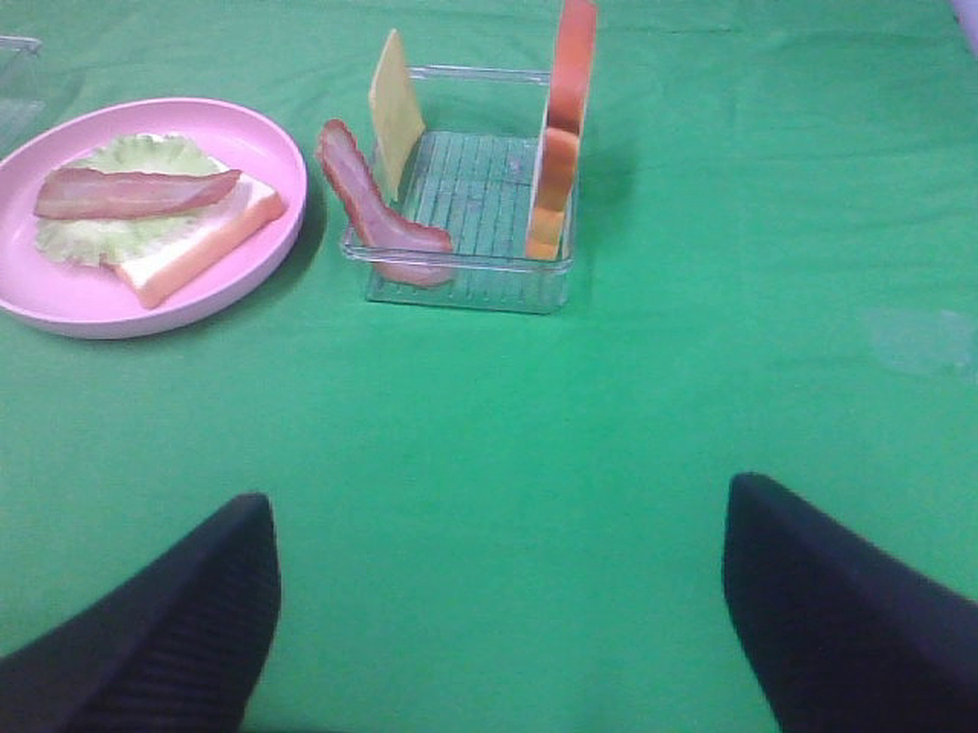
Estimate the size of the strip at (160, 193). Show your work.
True size ≈ 11.8 cm
Edge pixels: (38, 193), (228, 193)
Size in pixels = 228 − 38 = 190 px
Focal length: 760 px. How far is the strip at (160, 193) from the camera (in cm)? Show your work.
Distance from the camera = focal length × true size / size in pixels = 760 × 11.8 / 190 = 47.2 cm
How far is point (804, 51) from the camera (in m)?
0.628
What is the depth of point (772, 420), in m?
0.409
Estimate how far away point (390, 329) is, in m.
0.447
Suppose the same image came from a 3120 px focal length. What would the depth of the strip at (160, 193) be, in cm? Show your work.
Distance from the camera = focal length × true size / size in pixels = 3120 × 11.8 / 190 = 193.8 cm
